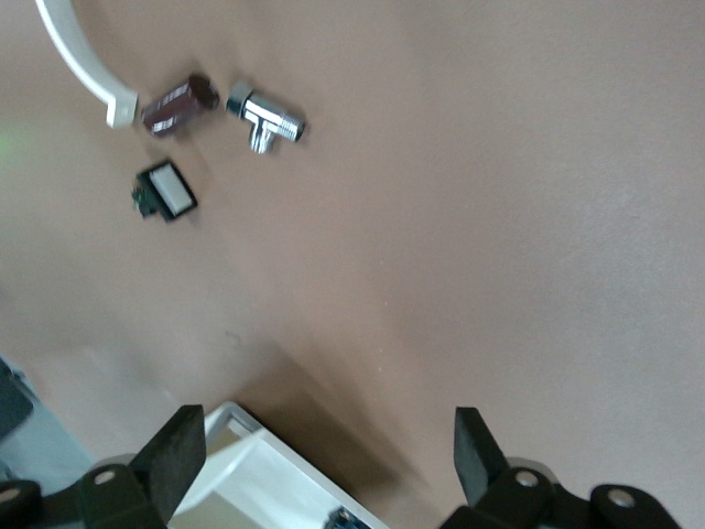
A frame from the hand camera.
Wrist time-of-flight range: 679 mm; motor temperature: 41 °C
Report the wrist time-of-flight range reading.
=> The wrist time-of-flight range reading is 679 mm.
How far is the chrome fitting at (267, 114) laterally from where the fingertips are, in cm?
=> 5.6 cm to the left
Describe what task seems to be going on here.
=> A robot gripper seems to be getting ready to pick up or sort small items on a flat surface.
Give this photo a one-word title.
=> Workbench
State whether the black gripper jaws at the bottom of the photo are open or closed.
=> The gripper jaws are open.
